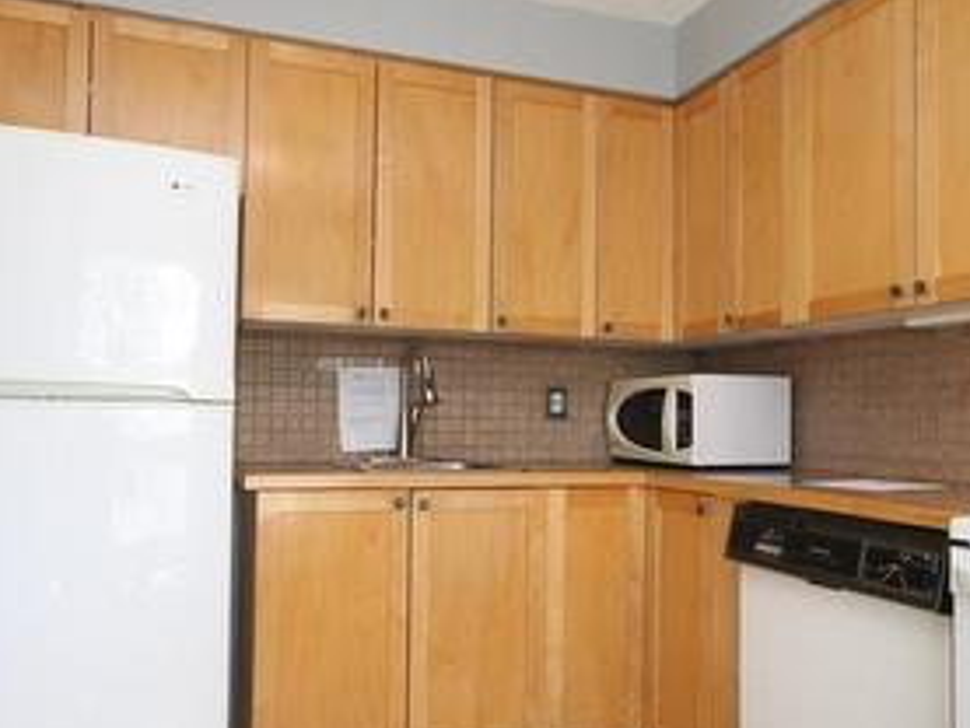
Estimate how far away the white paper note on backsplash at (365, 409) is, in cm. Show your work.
Edge pixels: (371, 364), (371, 454)
Actual size ~ 30.0 cm
Apparent size = 454 - 364 = 90 px
Focal length ~ 810 px
Depth = focal length * actual size / apparent size = 810 * 30.0 / 90 = 270.0 cm
